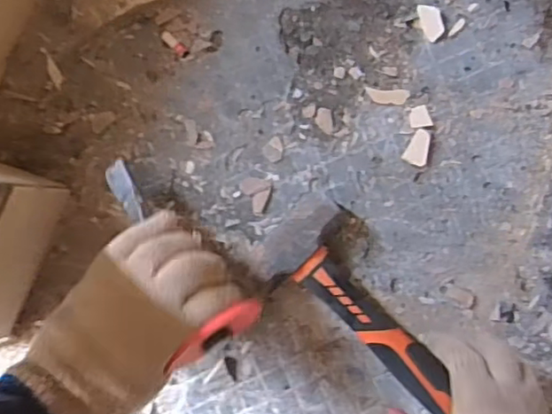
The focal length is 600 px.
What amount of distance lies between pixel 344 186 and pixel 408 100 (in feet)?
0.332

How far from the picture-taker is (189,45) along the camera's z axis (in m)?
0.555

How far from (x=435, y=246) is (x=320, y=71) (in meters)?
0.196

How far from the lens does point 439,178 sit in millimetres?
540

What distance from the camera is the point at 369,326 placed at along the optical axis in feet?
1.687

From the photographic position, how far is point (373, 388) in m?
0.547

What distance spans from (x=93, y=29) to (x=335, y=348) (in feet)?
1.188

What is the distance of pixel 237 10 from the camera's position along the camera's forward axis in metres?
0.554

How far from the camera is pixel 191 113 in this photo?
0.556m

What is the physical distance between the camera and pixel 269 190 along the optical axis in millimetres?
552

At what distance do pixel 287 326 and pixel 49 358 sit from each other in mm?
202

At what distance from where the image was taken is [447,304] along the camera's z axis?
542 mm

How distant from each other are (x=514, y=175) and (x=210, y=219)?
0.935 feet

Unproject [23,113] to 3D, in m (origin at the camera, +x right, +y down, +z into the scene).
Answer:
(-0.217, -0.084, 0.559)

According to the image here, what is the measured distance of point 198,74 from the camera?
0.555 meters

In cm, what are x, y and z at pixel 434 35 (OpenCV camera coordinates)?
(15.0, -16.2, 53.7)

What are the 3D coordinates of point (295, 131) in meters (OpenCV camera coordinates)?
(0.020, -0.071, 0.552)

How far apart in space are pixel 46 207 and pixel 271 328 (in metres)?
0.213
